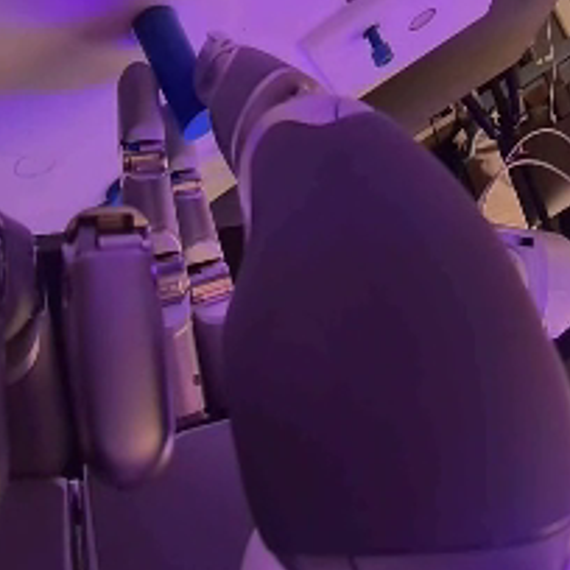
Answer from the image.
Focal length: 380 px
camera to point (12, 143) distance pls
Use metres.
roughly 0.145m
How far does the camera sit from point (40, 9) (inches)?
roughly 3.7in
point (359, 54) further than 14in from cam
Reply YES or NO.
NO
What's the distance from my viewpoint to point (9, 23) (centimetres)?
roughly 9.1cm
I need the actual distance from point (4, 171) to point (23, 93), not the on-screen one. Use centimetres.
roughly 5.5cm
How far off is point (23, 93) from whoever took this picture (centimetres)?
roughly 12.2cm
